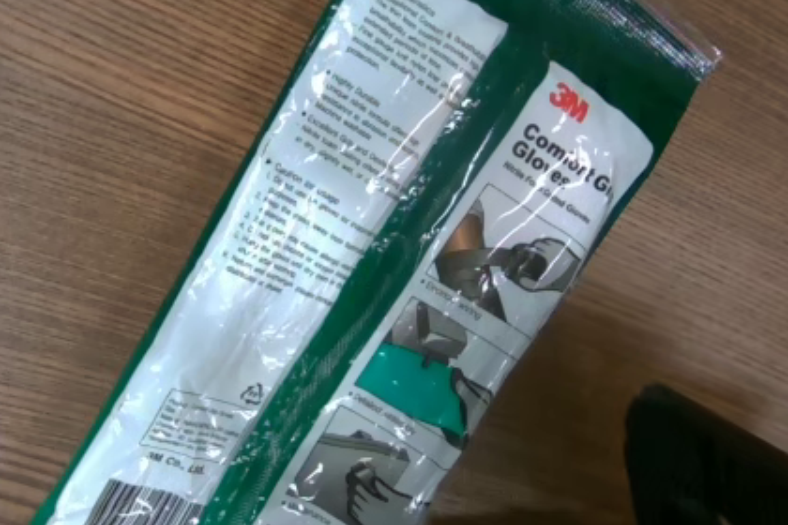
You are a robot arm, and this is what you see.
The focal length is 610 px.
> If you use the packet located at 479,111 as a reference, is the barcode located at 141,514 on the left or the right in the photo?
left
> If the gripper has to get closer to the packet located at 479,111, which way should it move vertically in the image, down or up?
up
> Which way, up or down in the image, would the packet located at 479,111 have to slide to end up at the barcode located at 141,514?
down
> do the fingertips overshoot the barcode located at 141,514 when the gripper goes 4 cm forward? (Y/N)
N
